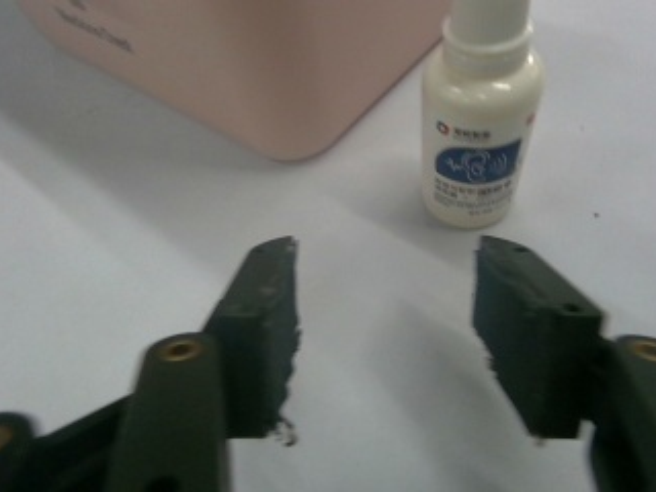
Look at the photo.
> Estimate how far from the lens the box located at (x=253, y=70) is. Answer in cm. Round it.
About 14 cm.
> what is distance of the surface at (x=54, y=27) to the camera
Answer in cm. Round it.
Roughly 23 cm from the viewpoint.
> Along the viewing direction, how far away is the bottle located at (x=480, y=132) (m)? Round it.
I'd estimate 0.11 m.
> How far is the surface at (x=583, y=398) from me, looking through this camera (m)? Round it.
0.07 m or so.
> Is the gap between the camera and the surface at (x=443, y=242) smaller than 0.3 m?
Yep.
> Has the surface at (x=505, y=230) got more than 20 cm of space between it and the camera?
Nope.
